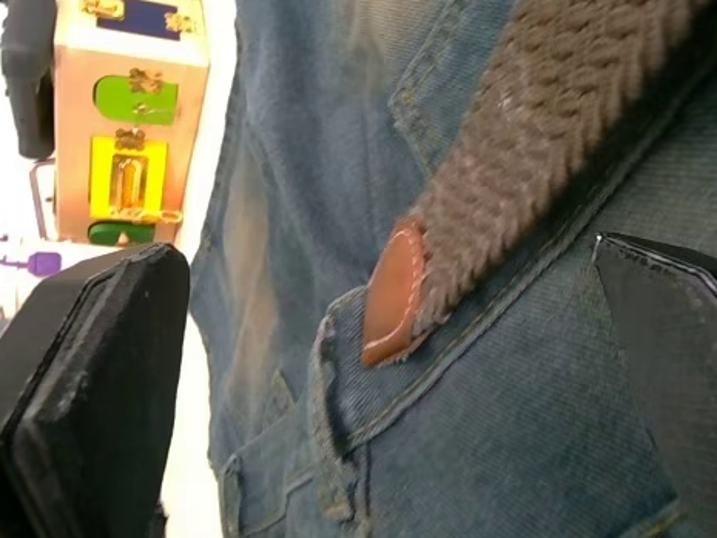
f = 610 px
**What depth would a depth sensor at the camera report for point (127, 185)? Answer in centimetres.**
63.9

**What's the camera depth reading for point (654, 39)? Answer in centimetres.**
9.1

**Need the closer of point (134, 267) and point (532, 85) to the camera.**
point (134, 267)

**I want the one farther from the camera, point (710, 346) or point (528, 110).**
point (528, 110)

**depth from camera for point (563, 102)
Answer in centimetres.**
10.9

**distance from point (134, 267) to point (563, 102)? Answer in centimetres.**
7.9

